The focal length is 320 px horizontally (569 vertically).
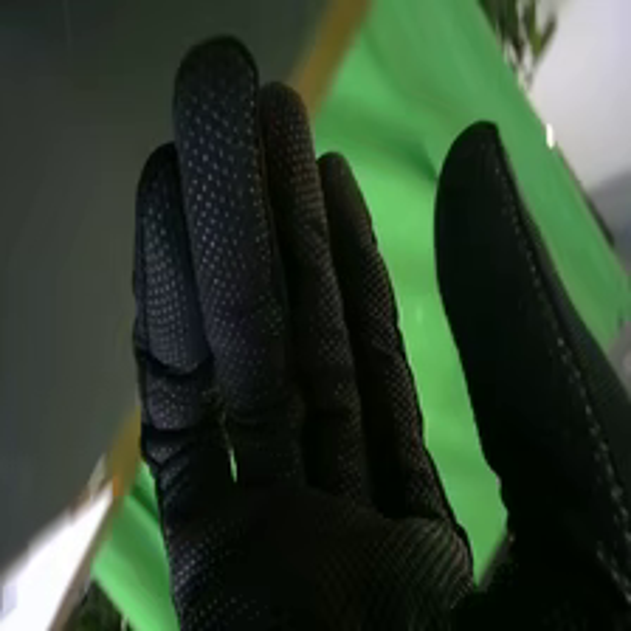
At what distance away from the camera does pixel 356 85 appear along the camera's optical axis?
1.251m

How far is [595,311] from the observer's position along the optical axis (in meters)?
1.234

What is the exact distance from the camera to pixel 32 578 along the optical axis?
300mm

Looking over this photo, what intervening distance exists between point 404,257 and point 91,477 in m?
1.143

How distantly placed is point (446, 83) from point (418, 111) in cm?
12.2

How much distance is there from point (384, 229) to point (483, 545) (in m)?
0.803

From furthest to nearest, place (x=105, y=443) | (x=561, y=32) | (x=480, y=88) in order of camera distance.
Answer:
(x=561, y=32), (x=480, y=88), (x=105, y=443)

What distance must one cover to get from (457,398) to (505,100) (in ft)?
2.240

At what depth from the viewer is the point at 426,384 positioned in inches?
50.05

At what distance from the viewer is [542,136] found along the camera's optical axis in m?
1.240

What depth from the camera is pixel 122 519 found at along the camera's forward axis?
132.2 centimetres

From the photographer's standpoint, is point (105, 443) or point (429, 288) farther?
point (429, 288)

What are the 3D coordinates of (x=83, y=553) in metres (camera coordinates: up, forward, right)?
(-0.167, 0.389, -0.291)

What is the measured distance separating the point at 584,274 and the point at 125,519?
1.944m

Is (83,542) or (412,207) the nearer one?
(83,542)

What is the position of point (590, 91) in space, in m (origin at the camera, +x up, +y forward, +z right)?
(0.994, 2.515, 2.164)

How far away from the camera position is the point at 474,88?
122.3 centimetres

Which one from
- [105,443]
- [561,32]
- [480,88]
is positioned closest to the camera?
[105,443]

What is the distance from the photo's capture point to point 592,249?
124.5cm

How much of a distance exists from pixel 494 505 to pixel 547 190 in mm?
732

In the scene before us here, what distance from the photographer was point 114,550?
1309mm

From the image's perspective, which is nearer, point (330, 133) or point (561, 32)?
point (330, 133)

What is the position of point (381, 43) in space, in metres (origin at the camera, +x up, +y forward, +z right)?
(0.583, 1.218, 0.242)
